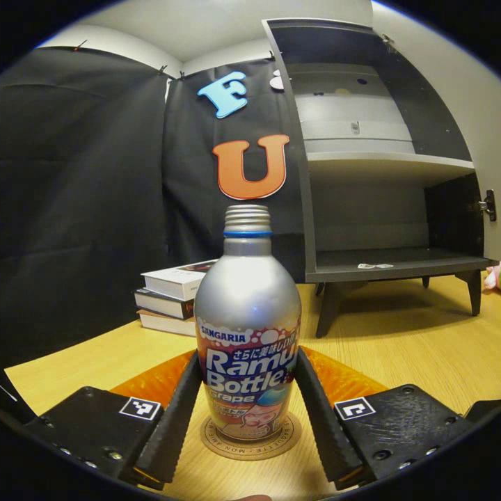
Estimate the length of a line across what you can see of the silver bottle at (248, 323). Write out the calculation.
Actual size ≈ 5.3 cm
Endpoints: (195, 323), (300, 323)
Size in pixels = 300 − 195 = 105 px
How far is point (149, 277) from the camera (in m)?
0.395
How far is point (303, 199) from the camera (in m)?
0.289
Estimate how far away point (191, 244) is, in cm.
82.3
